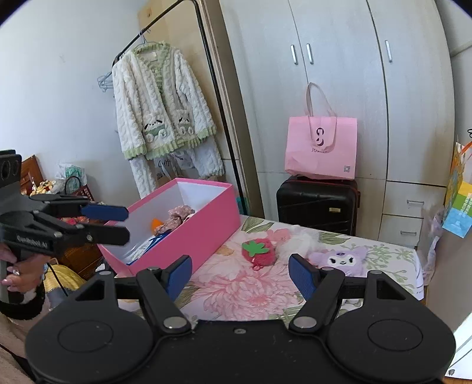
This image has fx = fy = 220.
- Suppose the camera faces due south. Is the red strawberry plush at (x=258, y=251) on the east or west side of the purple plush at (x=346, y=260)?
= east
- If a visual-servo error is the purple plush at (x=346, y=260)'s pixel position minus the red strawberry plush at (x=258, y=251)'s, does the x part of that error point left or right?
= right
- Splitting the photo down the middle, which half would be safe to throw away if the black suitcase at (x=318, y=204) is needed, right or left?
= left
